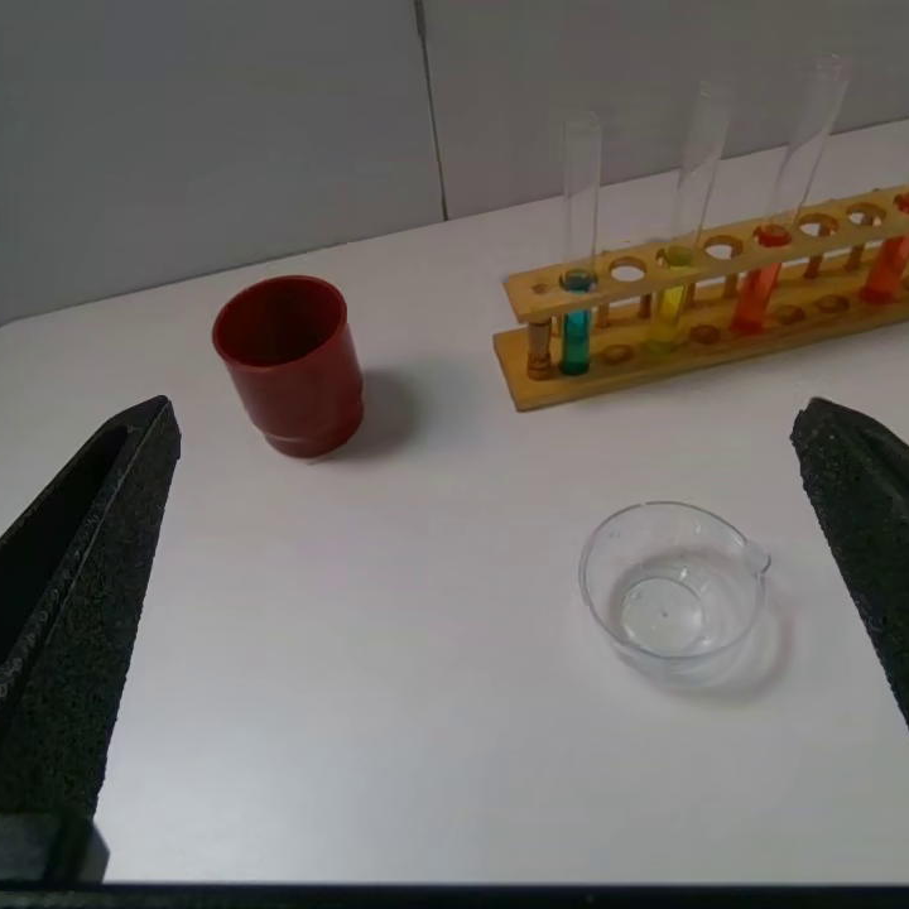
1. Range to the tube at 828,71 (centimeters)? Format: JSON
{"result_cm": 62.6}
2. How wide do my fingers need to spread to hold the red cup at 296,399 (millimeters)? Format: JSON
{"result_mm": 74}
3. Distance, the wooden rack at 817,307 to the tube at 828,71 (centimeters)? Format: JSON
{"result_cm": 22.8}
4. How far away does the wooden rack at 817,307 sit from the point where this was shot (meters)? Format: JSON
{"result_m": 0.531}
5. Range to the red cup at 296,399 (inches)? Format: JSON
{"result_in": 18.8}
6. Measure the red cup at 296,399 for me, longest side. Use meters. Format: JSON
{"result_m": 0.112}
